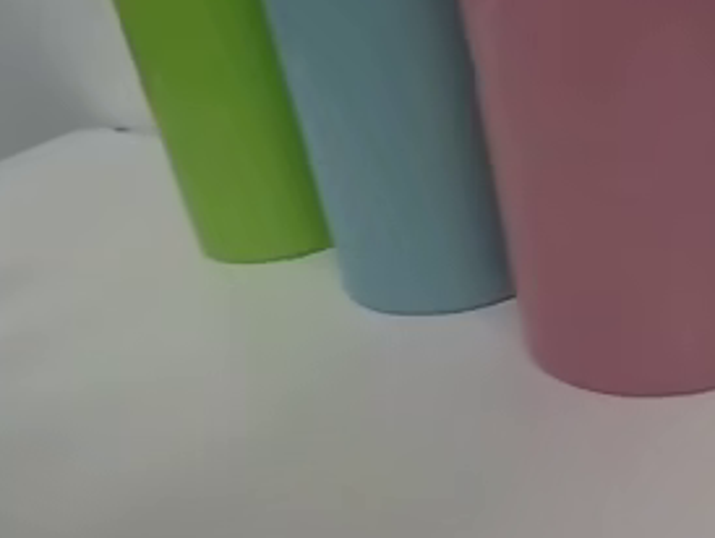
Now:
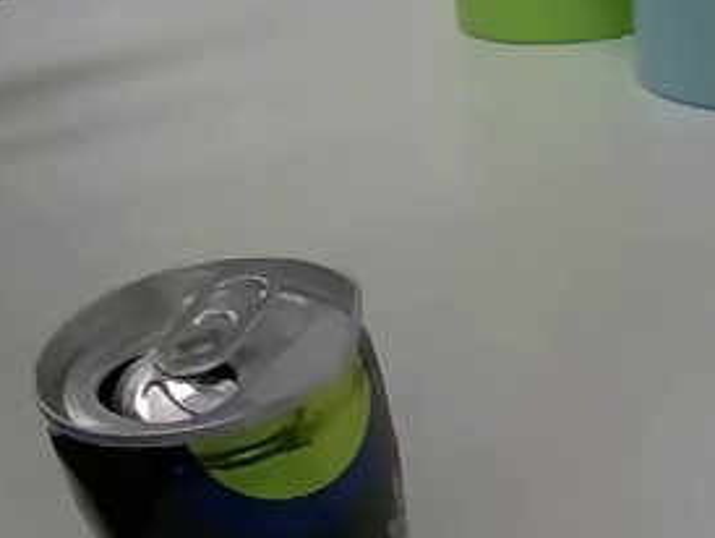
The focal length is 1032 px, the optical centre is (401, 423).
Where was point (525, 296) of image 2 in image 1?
[267, 514]
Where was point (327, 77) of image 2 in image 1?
[89, 315]
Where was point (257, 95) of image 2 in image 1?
[29, 341]
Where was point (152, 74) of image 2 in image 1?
out of view
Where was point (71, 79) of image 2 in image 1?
out of view
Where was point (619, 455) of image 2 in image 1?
out of view
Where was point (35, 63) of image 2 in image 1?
out of view
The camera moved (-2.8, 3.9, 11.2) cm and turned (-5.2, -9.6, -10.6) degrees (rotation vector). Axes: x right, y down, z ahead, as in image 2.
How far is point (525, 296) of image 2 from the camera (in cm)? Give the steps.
Match in image 1: (267, 514)
Lens distortion: small
Corrected for the turn = (267, 514) rotated by (5.2, 9.6, 10.6) degrees = (434, 410)
Shift in y = 410 - 296 = 114 px
Pixels from centre = 410 - 423 = -13 px
Depth = (focal length * move down - pixels from centre * move ahead) / shift = (1032 * 3.9 - (-13) * 11.2) / 114 = (4024.8 - (-145.6)) / 114 = 4170.4 / 114 = 36.6 cm
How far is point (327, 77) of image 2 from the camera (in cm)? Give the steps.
Match in image 1: (89, 315)
Lens distortion: small
Corrected for the turn = (89, 315) rotated by (5.2, 9.6, 10.6) degrees = (299, 186)
Shift in y = 186 - 77 = 109 px
Pixels from centre = 186 - 423 = -237 px
Depth = (focal length * move down - pixels from centre * move ahead) / shift = (1032 * 3.9 - (-237) * 11.2) / 109 = (4024.8 - (-2654.4)) / 109 = 6679.2 / 109 = 61.3 cm
